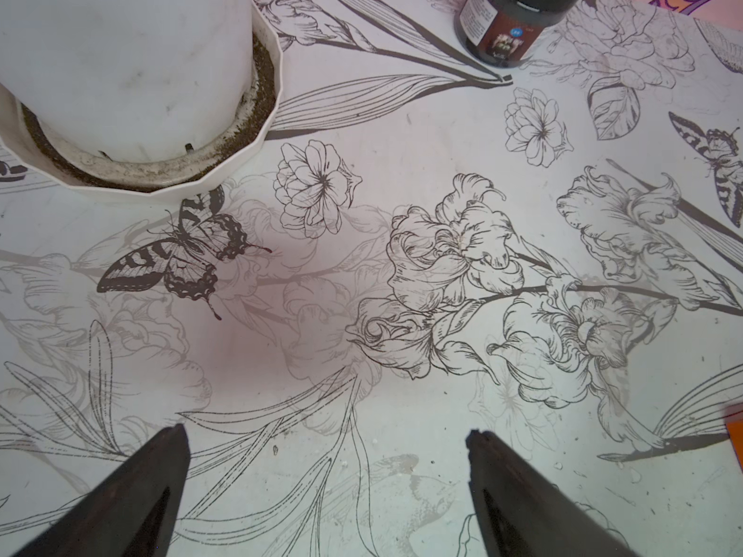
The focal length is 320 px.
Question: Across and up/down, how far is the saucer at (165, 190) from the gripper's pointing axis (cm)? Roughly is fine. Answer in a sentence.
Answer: In the gripper's own frame, pointing the fingers straight at the saucer at (165, 190) calls for a shift of 9 centimetres to the left and 4 centimetres up.

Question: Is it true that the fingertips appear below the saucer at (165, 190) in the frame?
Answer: Yes.

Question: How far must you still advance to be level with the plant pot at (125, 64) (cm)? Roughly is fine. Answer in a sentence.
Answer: Projected onto the approach axis, the distance from the fingertips to the plant pot at (125, 64) comes to 9 centimetres.

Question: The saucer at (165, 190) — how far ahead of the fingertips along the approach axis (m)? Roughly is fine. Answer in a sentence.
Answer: The approach depth from the fingertips to the saucer at (165, 190) is about 0.11 metres.

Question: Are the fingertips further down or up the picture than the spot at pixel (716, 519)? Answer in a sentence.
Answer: In the picture, the fingertips appear further up.

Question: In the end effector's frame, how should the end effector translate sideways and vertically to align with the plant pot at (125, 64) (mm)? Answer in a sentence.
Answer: The sideways and vertical offset from the gripper's axis to the plant pot at (125, 64) is 82 millimetres to the left and 99 millimetres up.

